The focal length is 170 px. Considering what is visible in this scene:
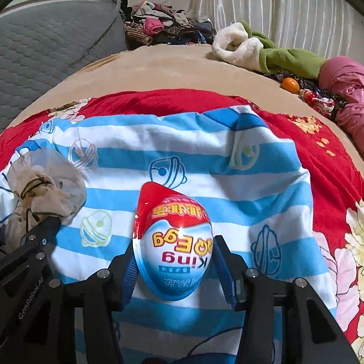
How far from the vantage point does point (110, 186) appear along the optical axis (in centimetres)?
15.6

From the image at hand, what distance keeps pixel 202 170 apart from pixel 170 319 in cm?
12.5

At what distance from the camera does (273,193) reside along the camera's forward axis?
0.383ft

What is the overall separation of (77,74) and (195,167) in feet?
2.577

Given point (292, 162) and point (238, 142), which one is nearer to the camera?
point (292, 162)

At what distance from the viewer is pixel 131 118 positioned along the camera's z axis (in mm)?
148

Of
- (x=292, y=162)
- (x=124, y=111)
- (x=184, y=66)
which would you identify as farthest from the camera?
(x=184, y=66)

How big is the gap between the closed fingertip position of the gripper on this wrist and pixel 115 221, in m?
0.058

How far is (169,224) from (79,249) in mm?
93

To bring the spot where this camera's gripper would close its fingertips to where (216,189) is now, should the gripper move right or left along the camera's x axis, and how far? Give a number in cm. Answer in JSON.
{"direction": "right", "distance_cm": 3.2}

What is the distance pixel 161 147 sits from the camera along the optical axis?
5.69 inches

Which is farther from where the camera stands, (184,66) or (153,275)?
(184,66)

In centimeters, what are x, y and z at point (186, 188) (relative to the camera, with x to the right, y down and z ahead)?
(0.5, 0.6, 15.3)

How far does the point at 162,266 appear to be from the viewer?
0.261 ft

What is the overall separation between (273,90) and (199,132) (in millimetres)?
437

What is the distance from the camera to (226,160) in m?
0.144

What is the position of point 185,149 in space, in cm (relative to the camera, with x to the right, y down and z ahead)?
(0.3, -2.8, 14.4)

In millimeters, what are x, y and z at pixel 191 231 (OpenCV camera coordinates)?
(5, 26, 89)

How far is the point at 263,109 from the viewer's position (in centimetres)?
30.2

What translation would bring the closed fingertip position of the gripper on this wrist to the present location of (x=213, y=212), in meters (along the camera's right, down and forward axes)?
(0.027, -0.022, 0.015)

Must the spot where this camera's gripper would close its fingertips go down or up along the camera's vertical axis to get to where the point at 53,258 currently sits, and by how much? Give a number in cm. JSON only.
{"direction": "down", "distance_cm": 2.0}

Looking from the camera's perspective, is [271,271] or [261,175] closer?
[271,271]

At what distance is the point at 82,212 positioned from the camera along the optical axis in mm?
141

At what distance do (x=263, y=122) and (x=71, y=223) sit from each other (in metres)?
0.184

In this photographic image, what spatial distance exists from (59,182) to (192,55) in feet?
2.787

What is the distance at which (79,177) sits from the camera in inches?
5.82

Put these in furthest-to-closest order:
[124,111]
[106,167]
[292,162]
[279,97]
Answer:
[279,97] > [124,111] > [106,167] > [292,162]
